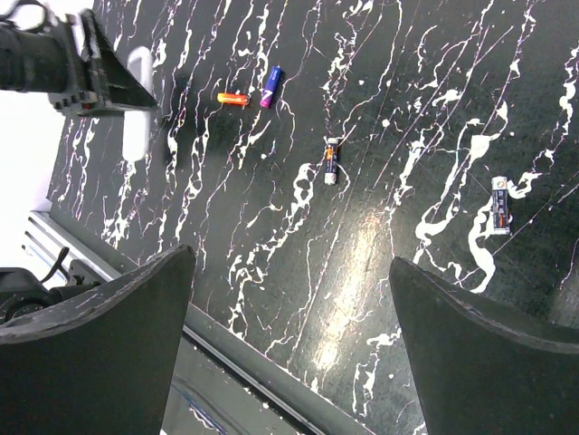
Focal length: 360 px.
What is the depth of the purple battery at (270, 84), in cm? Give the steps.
True span: about 4.3 cm
Endpoints: (263, 106), (277, 66)
Span in pixels = sqrt((277 - 263)^2 + (106 - 66)^2) = 42 px
Depth = focal length * true span / span in pixels = 360 * 4.3 / 42 = 36.9 cm
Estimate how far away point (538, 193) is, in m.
0.250
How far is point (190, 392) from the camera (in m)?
0.420
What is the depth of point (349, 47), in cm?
34.0
